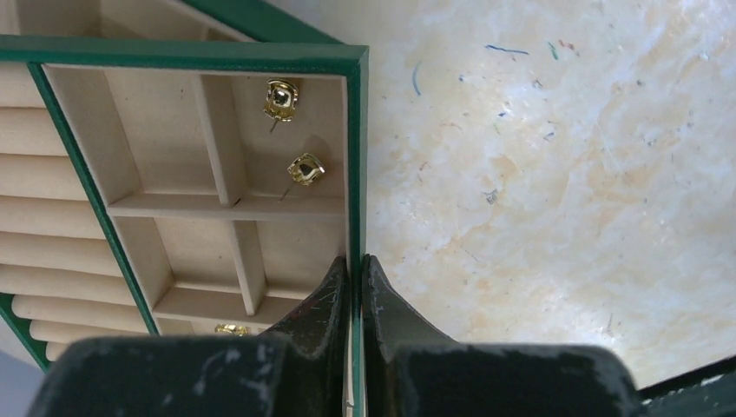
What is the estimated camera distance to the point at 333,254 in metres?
0.136

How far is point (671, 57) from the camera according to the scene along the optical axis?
0.205m

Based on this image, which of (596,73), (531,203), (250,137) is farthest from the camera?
(531,203)

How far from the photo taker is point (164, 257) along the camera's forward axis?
14.5cm

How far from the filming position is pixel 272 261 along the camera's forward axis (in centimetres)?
14.3

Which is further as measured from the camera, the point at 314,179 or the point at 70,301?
the point at 70,301

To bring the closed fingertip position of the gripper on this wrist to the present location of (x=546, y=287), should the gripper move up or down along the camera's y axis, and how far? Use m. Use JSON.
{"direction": "down", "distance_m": 0.044}

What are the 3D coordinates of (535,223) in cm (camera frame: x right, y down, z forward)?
(12.5, 1.0, 28.0)

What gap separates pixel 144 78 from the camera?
0.364 feet

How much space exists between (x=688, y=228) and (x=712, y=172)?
0.044m

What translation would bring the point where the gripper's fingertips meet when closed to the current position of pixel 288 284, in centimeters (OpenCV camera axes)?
(-2.8, 0.9, 0.0)

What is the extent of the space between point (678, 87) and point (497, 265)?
0.166 meters

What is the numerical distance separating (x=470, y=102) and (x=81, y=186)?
0.677 ft

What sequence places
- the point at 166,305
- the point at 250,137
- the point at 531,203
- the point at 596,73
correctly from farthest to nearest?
the point at 531,203
the point at 596,73
the point at 166,305
the point at 250,137

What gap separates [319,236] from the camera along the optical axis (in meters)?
0.133

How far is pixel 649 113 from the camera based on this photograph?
223 mm

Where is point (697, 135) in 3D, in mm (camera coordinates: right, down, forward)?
(200, -46, 225)

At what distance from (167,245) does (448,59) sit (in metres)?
0.182

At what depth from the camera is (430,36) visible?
0.721 feet

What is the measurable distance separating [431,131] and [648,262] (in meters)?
0.196

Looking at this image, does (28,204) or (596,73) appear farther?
(596,73)

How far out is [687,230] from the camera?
0.262 m

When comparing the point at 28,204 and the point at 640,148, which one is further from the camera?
the point at 640,148

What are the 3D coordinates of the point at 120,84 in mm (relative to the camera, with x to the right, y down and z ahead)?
(-75, -38, 113)

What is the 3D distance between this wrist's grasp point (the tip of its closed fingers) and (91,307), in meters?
0.114

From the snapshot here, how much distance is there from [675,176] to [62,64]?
1.038ft

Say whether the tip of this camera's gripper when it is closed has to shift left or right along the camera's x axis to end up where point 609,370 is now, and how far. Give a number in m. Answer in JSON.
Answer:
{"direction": "right", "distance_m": 0.025}
